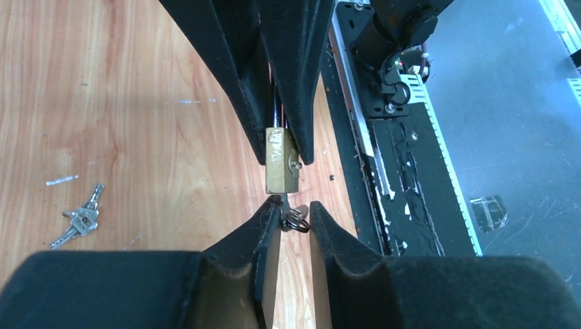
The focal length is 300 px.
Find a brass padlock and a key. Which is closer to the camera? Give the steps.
Brass padlock: at (283, 164), depth: about 11.3 cm
Key: at (83, 217), depth: about 27.0 cm
Compare the depths: 11.3 < 27.0
Closer: brass padlock
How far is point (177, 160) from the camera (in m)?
0.32
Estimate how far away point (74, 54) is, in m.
0.33
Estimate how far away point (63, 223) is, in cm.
26.9
